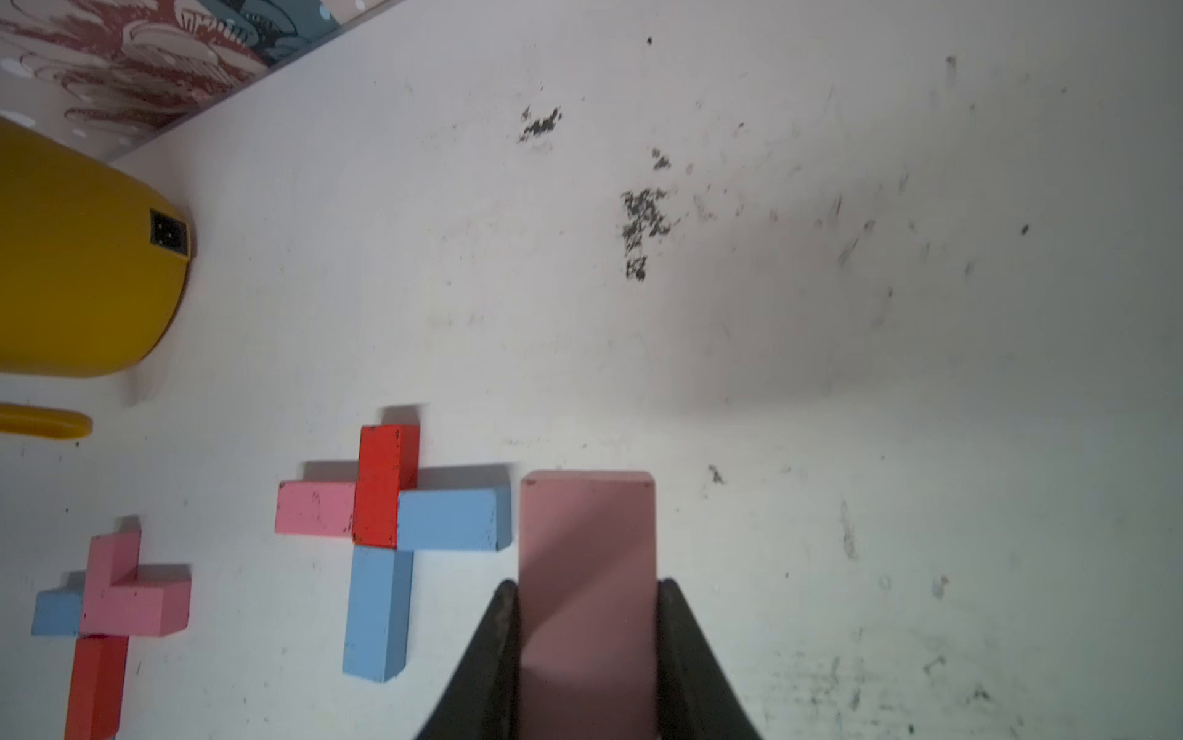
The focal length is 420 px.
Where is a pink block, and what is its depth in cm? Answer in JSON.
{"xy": [589, 515], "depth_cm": 8.5}
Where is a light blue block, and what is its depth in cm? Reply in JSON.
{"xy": [379, 581], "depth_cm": 21.9}
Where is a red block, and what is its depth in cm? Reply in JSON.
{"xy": [388, 458], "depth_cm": 23.0}
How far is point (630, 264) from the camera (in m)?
0.218
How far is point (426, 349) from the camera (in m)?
0.251
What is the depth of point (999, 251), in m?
0.167
